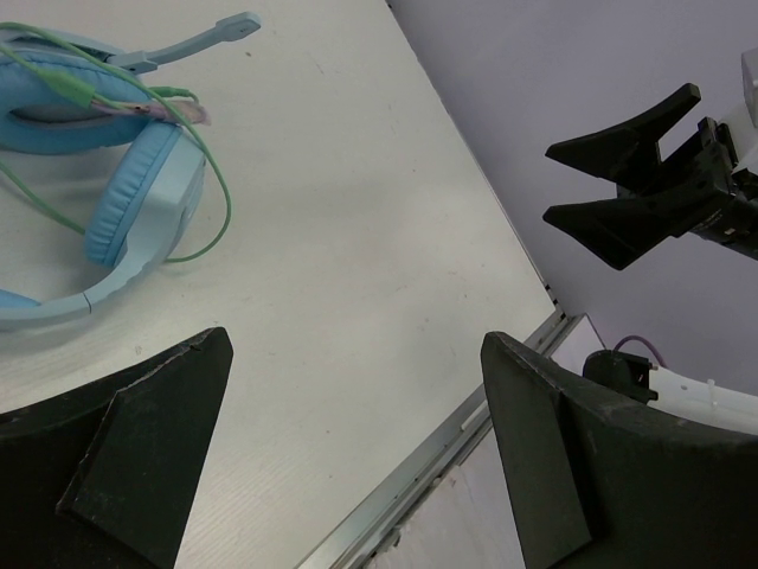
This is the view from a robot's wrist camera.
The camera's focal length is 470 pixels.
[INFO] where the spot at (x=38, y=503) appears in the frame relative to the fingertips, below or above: below
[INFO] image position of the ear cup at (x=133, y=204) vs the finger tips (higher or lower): higher
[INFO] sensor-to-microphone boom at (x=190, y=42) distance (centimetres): 31.0
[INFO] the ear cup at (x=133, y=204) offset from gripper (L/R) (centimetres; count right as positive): -14.4
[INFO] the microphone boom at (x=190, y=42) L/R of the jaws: left
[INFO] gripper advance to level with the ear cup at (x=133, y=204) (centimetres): 14.2
